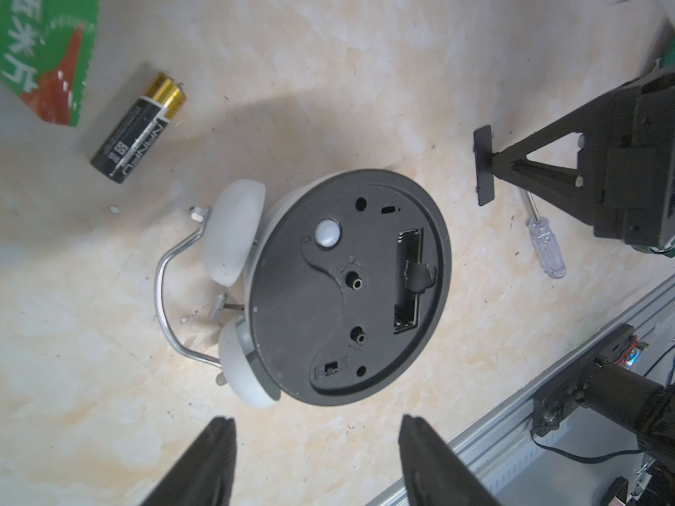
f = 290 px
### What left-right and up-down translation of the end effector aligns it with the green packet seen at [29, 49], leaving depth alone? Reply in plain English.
In the wrist camera view, aligning the jaws with the green packet seen at [29, 49] takes a move of 8.1 cm to the left and 10.0 cm up.

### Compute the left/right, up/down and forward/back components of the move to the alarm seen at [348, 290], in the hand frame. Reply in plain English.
The gripper-frame move from the fingertips to the alarm seen at [348, 290] is 2.0 cm to the right, 1.0 cm up and 5.9 cm forward.

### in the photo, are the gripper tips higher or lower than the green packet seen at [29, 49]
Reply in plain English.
In the photo, the gripper tips appear lower than the green packet seen at [29, 49].

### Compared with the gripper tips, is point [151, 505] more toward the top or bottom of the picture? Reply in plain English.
Point [151, 505] is nearer the bottom of the picture than the gripper tips.

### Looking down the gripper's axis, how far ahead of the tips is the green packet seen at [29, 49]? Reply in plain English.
Along where the gripper points, the separation between its tips and the green packet seen at [29, 49] is 4.0 cm.

